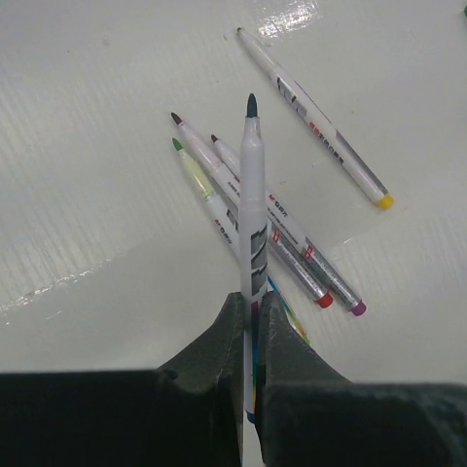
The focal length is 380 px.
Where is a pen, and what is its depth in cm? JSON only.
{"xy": [290, 89], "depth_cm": 20.4}
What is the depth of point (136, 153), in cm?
19.3
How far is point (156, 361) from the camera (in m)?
0.201
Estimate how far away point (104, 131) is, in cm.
18.8
